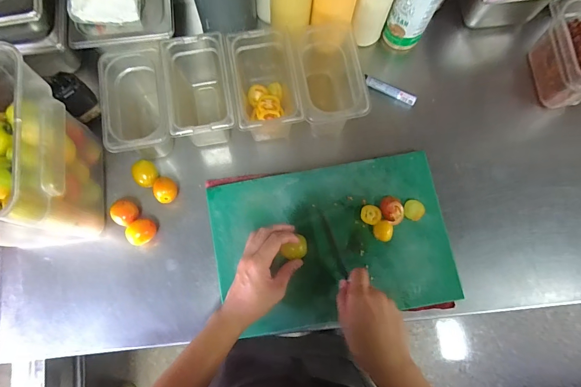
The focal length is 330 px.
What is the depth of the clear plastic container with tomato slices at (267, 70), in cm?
57.1
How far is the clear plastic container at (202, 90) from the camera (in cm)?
58.6
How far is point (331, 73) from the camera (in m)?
0.538
